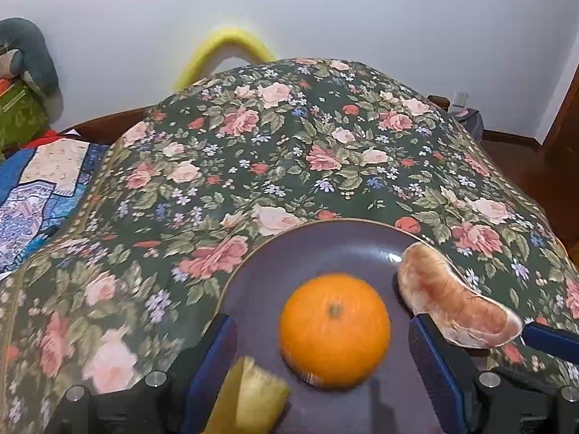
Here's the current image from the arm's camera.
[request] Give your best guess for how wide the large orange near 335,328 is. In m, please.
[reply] Close to 0.062 m.
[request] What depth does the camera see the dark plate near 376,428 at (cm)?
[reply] 16.2 cm.
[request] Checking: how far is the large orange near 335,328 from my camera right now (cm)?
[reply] Close to 15.4 cm.
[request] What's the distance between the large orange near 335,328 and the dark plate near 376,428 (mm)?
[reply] It comes to 77 mm.
